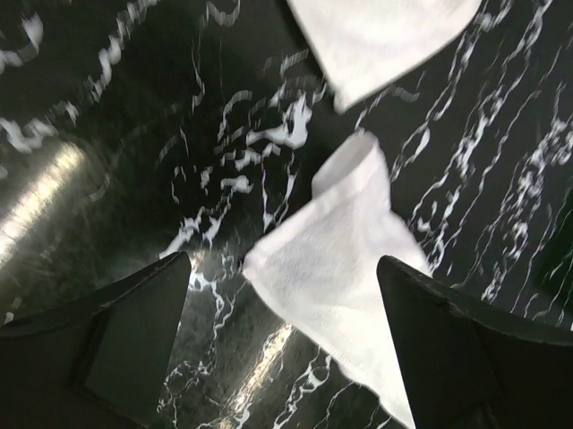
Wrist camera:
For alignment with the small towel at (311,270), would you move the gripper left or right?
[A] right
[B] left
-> [A]
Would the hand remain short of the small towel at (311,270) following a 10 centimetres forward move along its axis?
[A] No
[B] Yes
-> [A]
